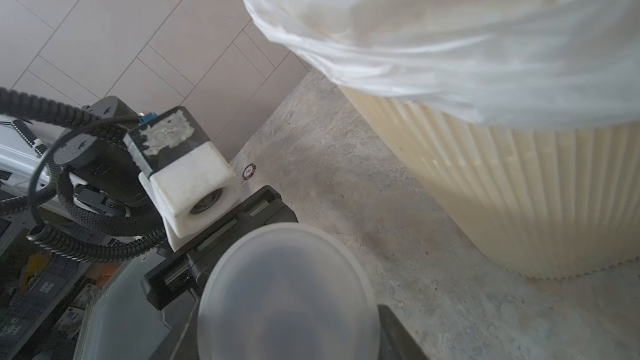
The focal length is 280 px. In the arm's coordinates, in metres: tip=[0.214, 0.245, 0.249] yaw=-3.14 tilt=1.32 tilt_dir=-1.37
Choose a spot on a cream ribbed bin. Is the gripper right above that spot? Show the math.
Cream ribbed bin: at (565, 203)
Where the gripper would land: (290, 317)
Offset right in the picture ≈ 0.100 m
Offset up in the picture ≈ 0.049 m
Picture right, in the arm's axes = (cos(yaw), sin(yaw)) = (cos(-3.14), sin(-3.14)) = (-1.000, -0.002)
Picture up, in the arm's axes = (-sin(yaw), cos(yaw)) = (0.002, -1.000)
Move = offset right × picture right + offset up × picture up = 0.100 × (-1.000, -0.002) + 0.049 × (0.002, -1.000) = (-0.100, -0.049) m
Target = tip + move = (0.214, 0.245) + (-0.100, -0.049) = (0.114, 0.196) m
Length of the move = √((-0.100)² + (-0.049)²) = 0.111 m
Lined up (within 0.02 m)? 0.111 ≥ 0.02, so no
